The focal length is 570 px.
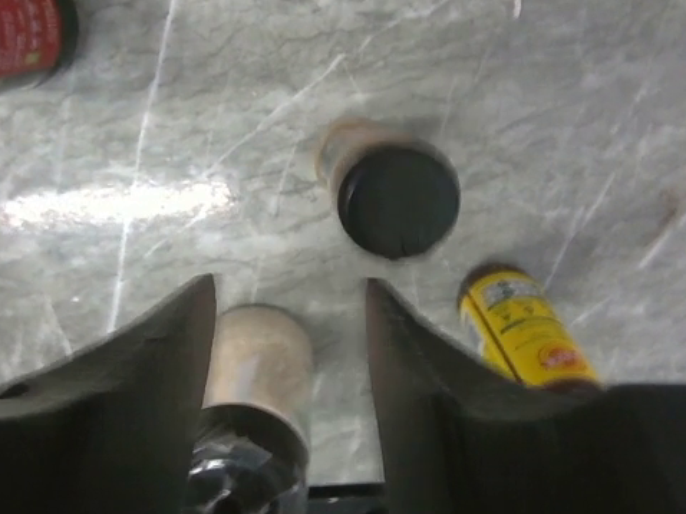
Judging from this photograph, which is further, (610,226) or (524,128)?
(610,226)

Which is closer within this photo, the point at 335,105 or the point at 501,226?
the point at 335,105

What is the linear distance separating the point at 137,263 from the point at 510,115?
0.212 meters

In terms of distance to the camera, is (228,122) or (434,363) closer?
(434,363)

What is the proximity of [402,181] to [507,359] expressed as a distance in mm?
107

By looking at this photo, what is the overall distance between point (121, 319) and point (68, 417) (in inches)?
11.13

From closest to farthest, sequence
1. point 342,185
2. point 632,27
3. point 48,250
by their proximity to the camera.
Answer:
point 342,185 < point 632,27 < point 48,250

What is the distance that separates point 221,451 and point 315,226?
126 millimetres

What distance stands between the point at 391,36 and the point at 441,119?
0.048 m

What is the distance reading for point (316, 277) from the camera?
31.3 cm

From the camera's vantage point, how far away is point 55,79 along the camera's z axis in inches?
10.46

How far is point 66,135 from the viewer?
0.909 ft

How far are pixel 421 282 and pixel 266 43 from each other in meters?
0.150

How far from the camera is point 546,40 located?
0.266 m

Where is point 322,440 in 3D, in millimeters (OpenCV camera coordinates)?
(-13, 114, 359)

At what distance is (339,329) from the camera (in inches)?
12.87

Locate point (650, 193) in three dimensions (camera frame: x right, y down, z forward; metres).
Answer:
(0.159, -0.033, 0.299)

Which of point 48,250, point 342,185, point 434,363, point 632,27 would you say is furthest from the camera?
point 48,250

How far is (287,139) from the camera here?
0.924ft

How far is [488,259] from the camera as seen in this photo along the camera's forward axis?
31.1 cm

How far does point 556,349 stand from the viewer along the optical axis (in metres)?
0.240

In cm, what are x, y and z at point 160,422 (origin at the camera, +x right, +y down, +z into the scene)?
(-2.8, 2.5, 8.6)

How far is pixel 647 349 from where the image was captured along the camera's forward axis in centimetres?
33.8
